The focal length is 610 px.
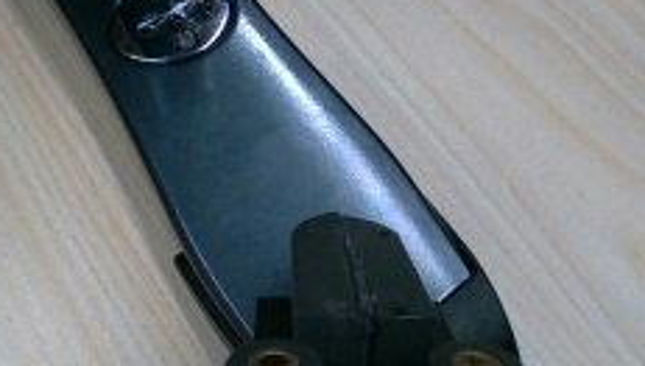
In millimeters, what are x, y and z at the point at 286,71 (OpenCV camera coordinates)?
(-8, -24, 133)

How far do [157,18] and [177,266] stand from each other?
55mm

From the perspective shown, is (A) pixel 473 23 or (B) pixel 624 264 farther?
(A) pixel 473 23

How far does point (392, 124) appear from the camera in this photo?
14.8cm

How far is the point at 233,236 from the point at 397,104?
57 mm

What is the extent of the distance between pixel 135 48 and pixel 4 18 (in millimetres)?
46

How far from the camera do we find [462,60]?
158mm

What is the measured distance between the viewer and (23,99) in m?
0.142

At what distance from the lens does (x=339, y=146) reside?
0.413ft

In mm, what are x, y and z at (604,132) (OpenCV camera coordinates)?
(68, -12, 153)

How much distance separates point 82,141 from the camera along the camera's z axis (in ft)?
0.455

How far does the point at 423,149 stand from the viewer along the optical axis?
0.479ft

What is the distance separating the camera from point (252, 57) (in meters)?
0.134

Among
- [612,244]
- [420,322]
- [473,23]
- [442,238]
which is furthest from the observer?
[473,23]

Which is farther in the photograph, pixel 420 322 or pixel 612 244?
pixel 612 244

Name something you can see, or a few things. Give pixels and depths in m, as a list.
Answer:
- shiny round fitting [171, 20]: 0.136 m

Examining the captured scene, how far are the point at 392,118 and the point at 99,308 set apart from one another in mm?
80

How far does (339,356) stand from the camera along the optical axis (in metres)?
0.076
